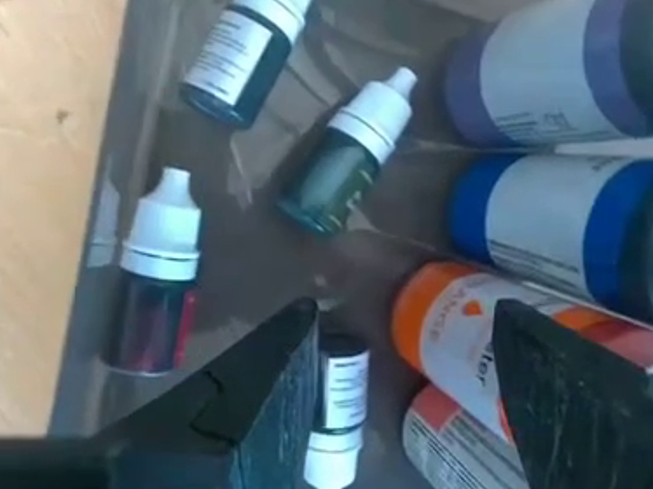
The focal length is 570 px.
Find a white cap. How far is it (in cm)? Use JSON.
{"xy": [163, 245], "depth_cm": 13.1}
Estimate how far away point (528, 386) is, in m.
0.087
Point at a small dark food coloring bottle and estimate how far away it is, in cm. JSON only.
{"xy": [142, 351], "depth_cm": 13.2}
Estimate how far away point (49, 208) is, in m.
0.141
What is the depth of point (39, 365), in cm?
14.5
